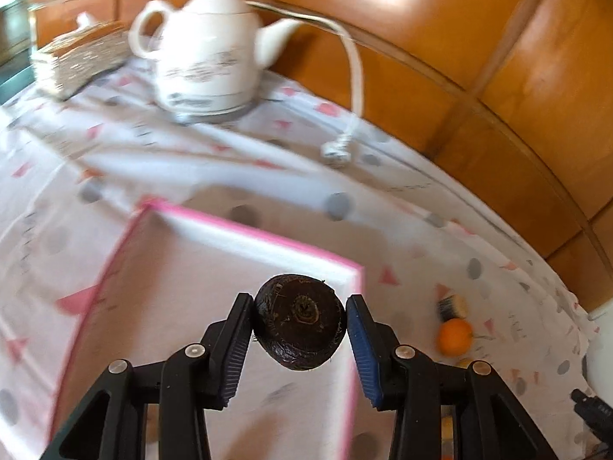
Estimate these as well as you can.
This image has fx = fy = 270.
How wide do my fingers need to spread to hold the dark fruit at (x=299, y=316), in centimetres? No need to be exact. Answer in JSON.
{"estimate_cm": 4}
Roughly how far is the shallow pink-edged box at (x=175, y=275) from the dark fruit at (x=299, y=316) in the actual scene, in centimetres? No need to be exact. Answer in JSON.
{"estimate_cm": 13}
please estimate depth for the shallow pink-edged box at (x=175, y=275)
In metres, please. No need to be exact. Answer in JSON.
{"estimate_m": 0.20}
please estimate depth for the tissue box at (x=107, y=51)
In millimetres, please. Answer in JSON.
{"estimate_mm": 310}
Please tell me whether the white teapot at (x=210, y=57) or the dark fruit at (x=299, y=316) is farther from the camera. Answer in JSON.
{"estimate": "white teapot"}
